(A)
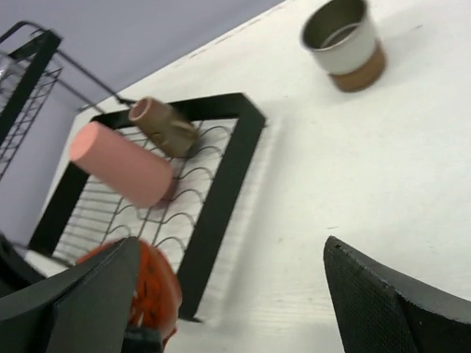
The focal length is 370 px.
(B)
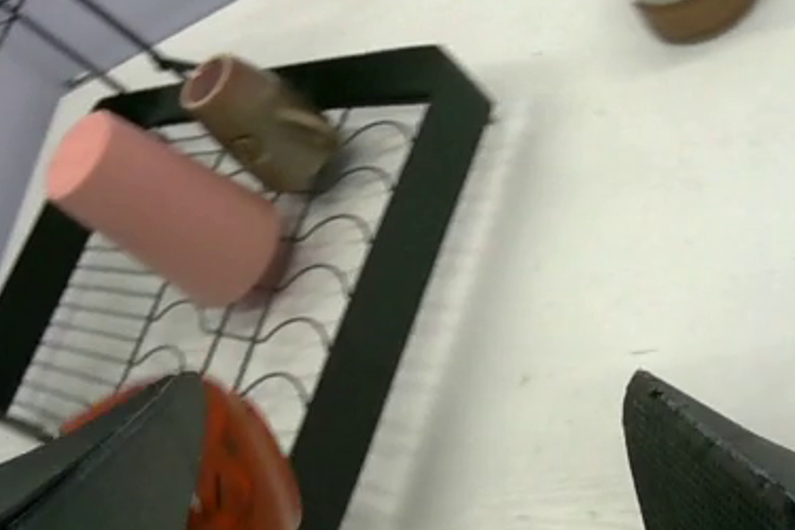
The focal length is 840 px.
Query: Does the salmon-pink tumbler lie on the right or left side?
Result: left
